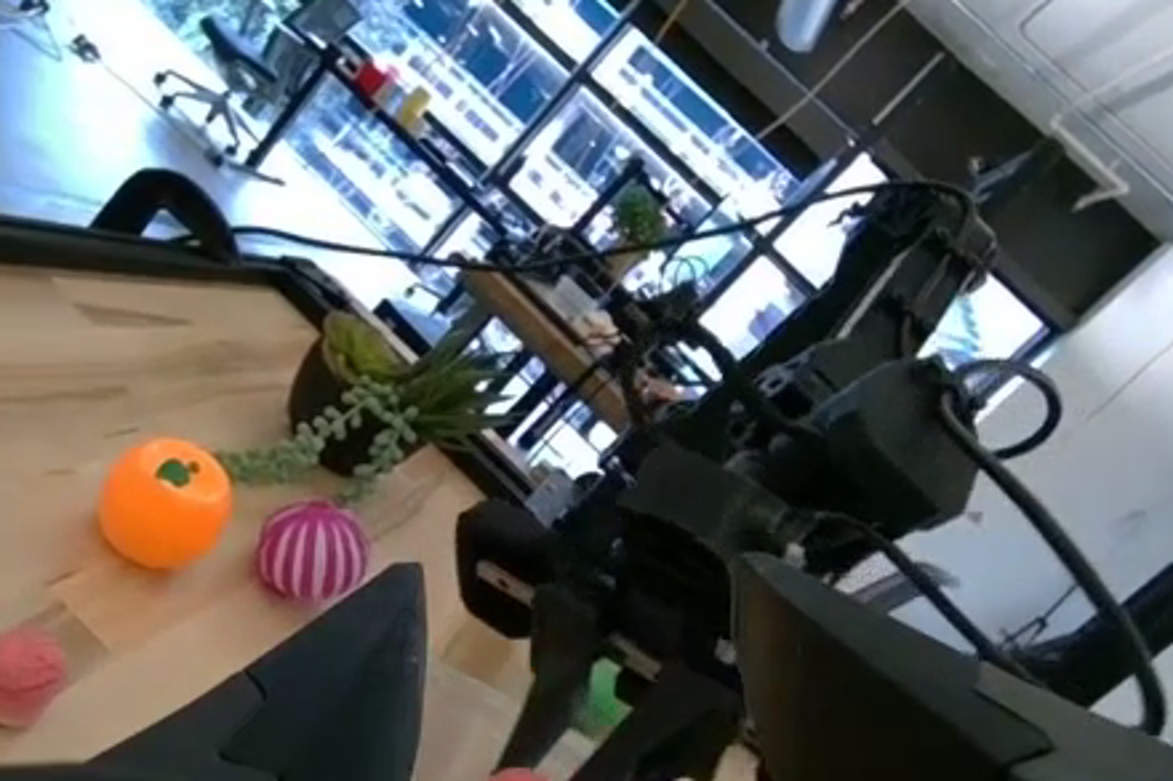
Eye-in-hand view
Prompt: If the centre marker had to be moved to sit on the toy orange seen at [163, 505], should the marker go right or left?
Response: Left

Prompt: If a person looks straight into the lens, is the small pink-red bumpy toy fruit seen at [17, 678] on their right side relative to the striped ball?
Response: Yes

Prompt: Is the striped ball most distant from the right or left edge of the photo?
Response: Right

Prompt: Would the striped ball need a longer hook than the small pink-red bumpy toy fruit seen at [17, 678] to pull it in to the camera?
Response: Yes

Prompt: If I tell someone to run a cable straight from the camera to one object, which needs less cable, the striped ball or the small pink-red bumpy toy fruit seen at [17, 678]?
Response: The small pink-red bumpy toy fruit

